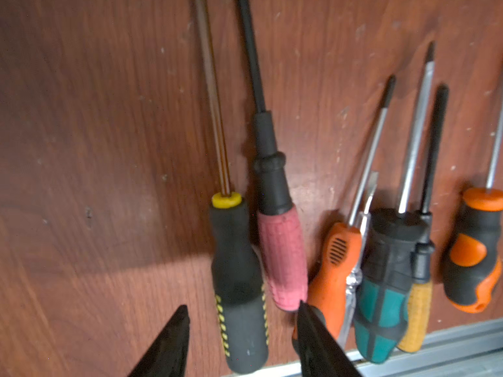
Prompt: Guess how far the pink-handled screwdriver at (279, 222) is from the lens.
Response: ~0.102 metres.

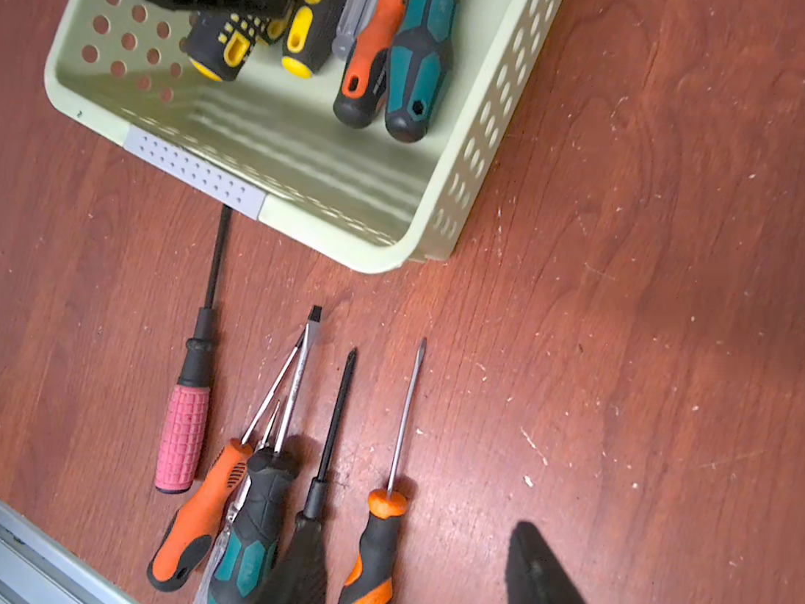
Prompt: Guess how far the teal-handled screwdriver at (250, 551) is from the lens.
Response: ~0.254 metres.

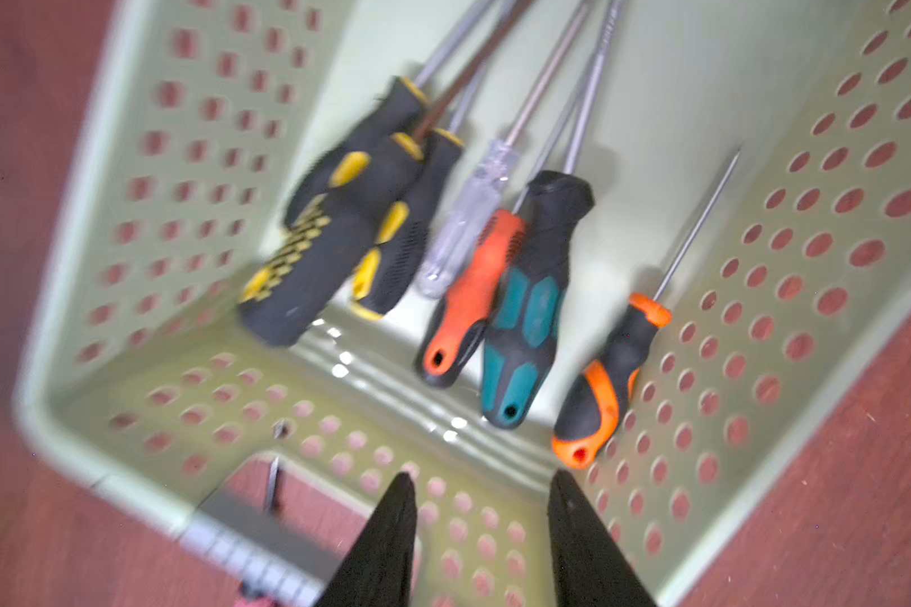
Prompt: Guess how far the screwdriver at (521, 336) is from the lens.
Response: ~0.160 metres.

